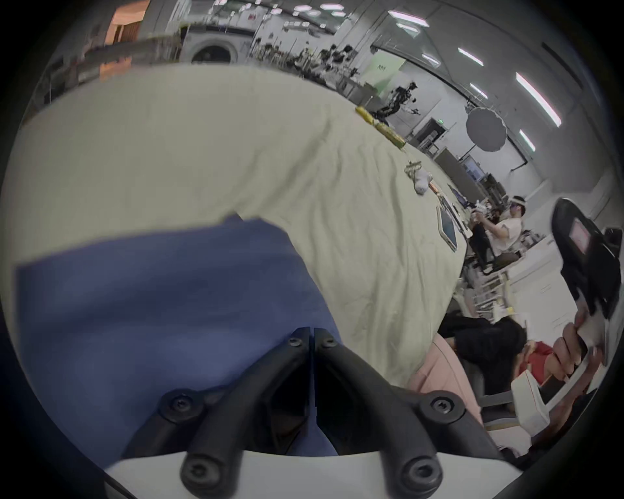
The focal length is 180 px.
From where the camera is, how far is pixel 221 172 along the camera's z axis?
0.160m

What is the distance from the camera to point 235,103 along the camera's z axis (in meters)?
0.248

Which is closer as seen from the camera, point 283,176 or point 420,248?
point 283,176

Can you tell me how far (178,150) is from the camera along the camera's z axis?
5.78 inches

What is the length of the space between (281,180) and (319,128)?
217 millimetres

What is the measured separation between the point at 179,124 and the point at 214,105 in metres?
0.098

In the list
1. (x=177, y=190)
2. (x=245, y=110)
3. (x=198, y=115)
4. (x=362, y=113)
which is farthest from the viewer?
(x=362, y=113)

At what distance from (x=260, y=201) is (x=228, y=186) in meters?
0.035

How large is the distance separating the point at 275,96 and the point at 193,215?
0.404 meters

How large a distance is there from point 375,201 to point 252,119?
0.237m

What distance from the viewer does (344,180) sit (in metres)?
0.253

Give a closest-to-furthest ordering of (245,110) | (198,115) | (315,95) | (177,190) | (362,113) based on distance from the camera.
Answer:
(177,190)
(198,115)
(245,110)
(315,95)
(362,113)

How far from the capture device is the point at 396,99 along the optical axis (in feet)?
9.507

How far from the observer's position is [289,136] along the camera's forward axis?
251mm

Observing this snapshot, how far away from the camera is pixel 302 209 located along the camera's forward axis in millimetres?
189

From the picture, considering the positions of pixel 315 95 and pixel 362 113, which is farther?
pixel 362 113

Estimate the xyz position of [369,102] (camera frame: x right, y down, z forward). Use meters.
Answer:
(1.568, -4.085, 3.855)

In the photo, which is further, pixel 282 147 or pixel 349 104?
pixel 349 104

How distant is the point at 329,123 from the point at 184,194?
372mm

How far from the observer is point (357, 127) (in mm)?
458

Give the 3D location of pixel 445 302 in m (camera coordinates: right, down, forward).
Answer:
(0.227, 0.090, 0.255)

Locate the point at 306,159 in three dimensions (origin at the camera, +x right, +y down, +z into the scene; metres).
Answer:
(-0.008, -0.127, 0.237)

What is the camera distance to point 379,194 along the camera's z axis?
28.3 centimetres
